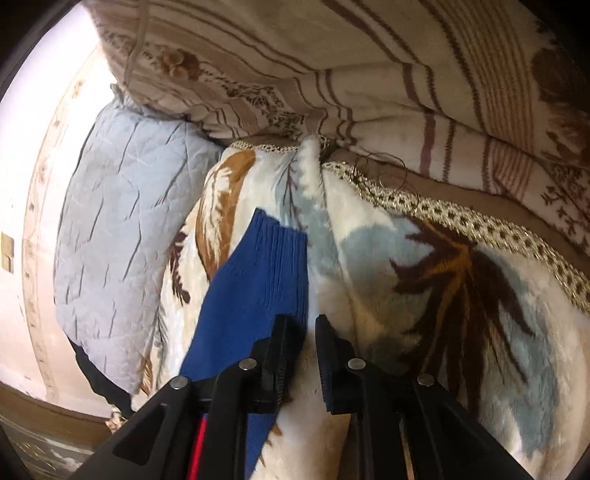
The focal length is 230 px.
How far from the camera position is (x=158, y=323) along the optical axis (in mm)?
320

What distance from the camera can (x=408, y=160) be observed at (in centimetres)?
11.7

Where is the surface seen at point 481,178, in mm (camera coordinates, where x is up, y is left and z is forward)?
(41, -92, 82)

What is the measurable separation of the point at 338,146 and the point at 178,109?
0.835ft

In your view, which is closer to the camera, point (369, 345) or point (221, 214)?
point (369, 345)

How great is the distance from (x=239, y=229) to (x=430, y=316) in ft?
0.500

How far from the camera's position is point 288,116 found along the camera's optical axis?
19.9 cm

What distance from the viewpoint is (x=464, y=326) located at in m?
0.072

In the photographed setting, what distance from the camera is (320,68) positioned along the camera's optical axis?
105mm

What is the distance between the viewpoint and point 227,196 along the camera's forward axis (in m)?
0.201

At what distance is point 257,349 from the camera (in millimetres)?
96

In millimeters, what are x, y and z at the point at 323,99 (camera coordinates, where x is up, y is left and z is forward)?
(122, -19, 142)

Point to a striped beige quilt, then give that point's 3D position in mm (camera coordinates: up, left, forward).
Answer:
[368, 74], at (105, -39, 92)

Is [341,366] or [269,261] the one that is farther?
[269,261]

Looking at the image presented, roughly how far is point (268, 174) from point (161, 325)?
300 millimetres

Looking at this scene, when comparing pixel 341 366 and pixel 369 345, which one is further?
pixel 369 345

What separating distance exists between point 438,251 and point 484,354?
0.051m

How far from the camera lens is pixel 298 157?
147 millimetres
